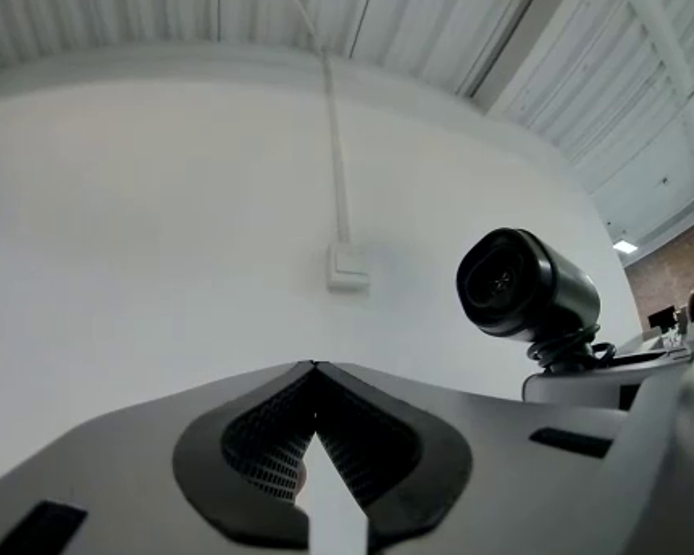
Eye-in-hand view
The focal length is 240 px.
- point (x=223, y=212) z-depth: 477 millimetres.
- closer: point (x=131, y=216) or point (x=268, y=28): Point (x=131, y=216).
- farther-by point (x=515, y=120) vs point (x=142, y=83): 821 millimetres.
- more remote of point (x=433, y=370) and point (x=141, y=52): Point (x=141, y=52).
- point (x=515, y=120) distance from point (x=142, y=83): 2188 millimetres.
